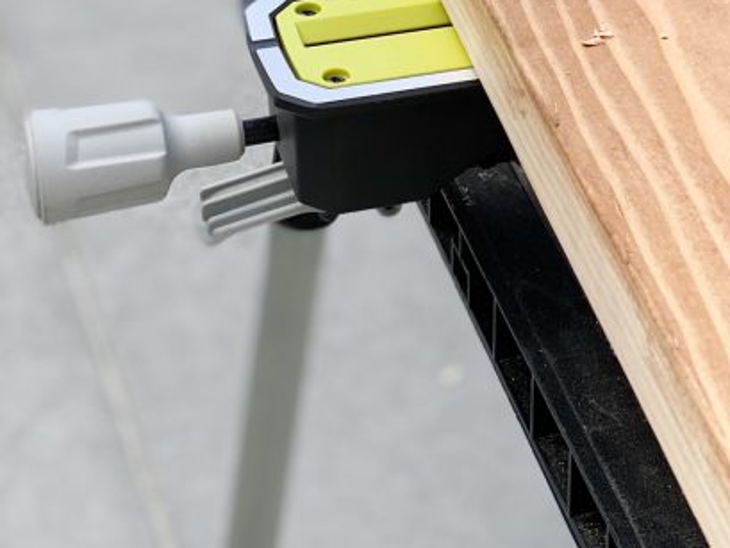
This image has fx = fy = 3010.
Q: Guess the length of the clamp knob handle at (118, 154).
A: ~0.068 metres
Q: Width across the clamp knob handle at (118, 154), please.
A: ~0.032 metres
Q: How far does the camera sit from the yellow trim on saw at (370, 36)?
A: ~0.965 metres
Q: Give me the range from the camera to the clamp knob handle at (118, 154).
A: ~0.941 metres
